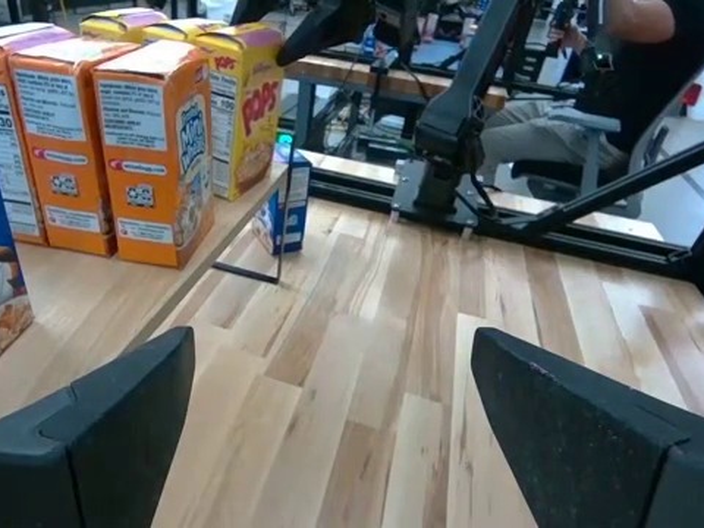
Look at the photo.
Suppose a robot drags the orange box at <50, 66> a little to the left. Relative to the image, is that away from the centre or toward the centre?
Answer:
Away from the centre
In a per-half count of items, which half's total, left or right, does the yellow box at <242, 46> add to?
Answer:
Left
